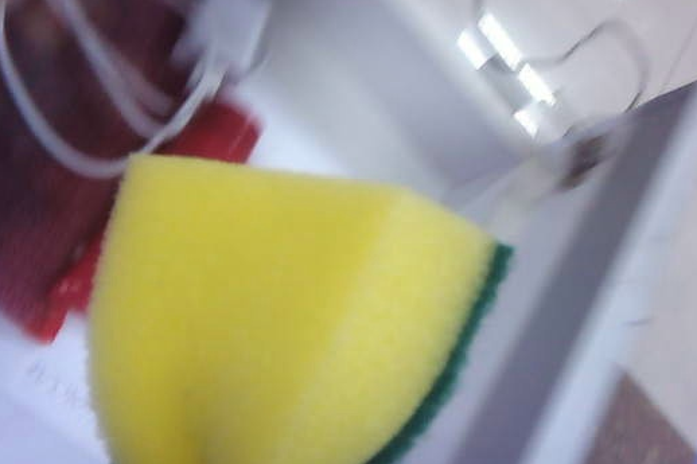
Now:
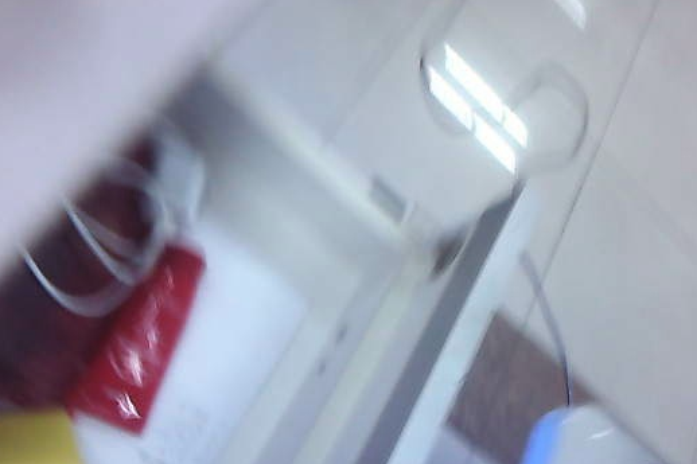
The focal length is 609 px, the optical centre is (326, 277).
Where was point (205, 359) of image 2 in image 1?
hidden
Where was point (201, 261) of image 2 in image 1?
[253, 130]
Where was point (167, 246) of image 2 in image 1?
[209, 102]
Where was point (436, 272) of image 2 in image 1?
[568, 182]
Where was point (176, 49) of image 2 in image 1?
out of view
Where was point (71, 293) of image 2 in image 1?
[71, 144]
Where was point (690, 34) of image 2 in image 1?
out of view
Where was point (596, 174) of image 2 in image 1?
hidden
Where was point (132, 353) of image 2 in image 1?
hidden
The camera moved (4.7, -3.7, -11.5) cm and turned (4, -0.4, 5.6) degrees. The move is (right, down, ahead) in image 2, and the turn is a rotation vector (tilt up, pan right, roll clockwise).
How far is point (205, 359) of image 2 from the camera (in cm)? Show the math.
Same point in image 1: hidden, so can't triangulate
Depth by eye: about 43.0 cm
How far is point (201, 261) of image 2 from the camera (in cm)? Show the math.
Same point in image 1: (253, 130)
Lens distortion: small
Without the rotation = (253, 130) rotated by (-4, 0.4, -5.6) degrees = (247, 182)
Shift in y = 182 - 261 = -79 px
Pixels from centre = 182 - 277 = -95 px
Depth = (focal length * move down - pixels from centre * move ahead) / shift = (609 * (-3.7) - (-95) * (-11.5)) / (-79) = (-2253.3 - 1092.5) / (-79) = -3345.8 / (-79) = 42.4 cm
